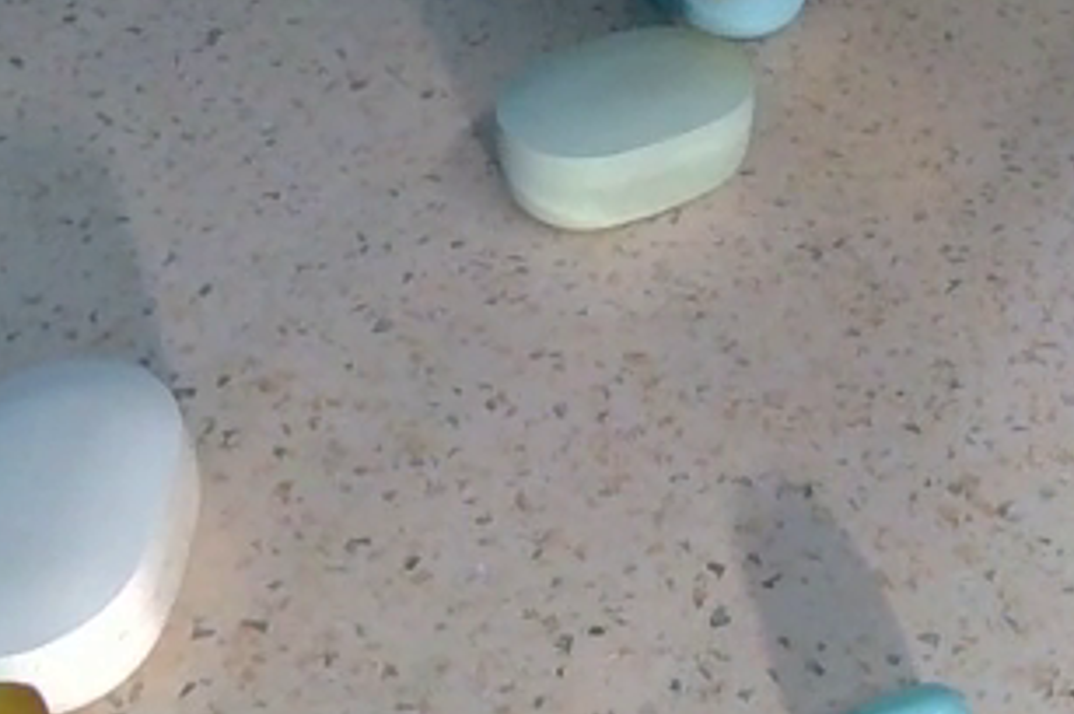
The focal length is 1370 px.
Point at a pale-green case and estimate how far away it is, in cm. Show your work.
Location: (624, 124)
Opposite edges: (497, 159), (752, 96)
Size in the image = √((752 − 497)² + (159 − 96)²) = 263 px
True size ≈ 5.7 cm
Depth = focal length × true size / size in the image = 1370 × 5.7 / 263 = 29.7 cm
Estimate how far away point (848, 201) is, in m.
0.313
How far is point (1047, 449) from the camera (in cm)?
26.3
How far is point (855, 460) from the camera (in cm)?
26.0
